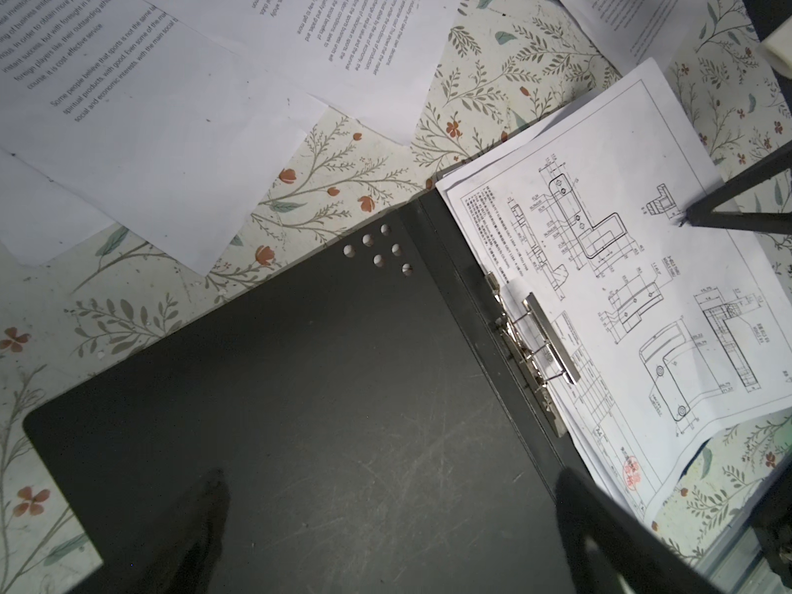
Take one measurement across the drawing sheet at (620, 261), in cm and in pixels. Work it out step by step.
Physical size ≈ 30.3 cm
Edges: (546, 131), (717, 431)
Size in the image = √((717 − 546)² + (431 − 131)²) = 345 px
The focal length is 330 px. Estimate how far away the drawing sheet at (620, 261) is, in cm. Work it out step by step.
Distance = focal length × physical size / size in the image = 330 × 30.3 / 345 = 29.0 cm
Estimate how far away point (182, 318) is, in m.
0.194
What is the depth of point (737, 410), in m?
0.318
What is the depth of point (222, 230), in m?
0.205
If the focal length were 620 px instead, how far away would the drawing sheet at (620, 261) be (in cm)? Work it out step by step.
Distance = focal length × physical size / size in the image = 620 × 30.3 / 345 = 54.5 cm
